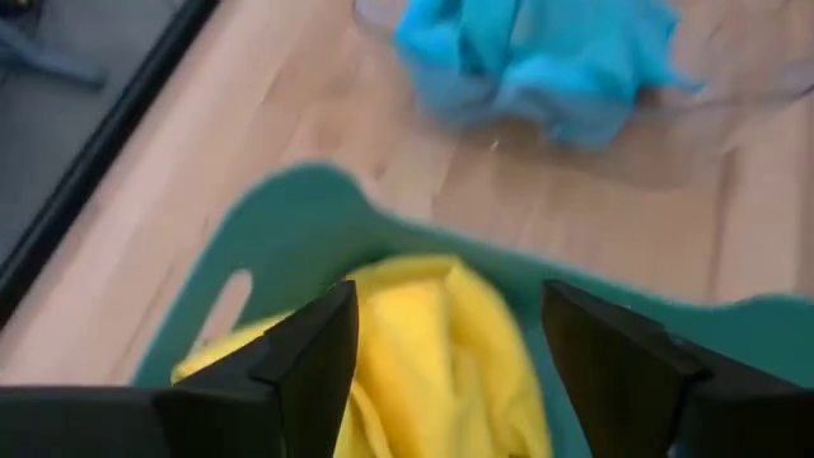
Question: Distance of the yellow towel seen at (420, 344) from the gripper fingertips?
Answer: About 9.0 cm from the yellow towel seen at (420, 344).

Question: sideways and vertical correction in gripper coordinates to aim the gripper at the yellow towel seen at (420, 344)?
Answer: In the tool frame, pointing the fingers straight at the yellow towel seen at (420, 344) calls for a shift of 0.6 cm left and 5.9 cm down.

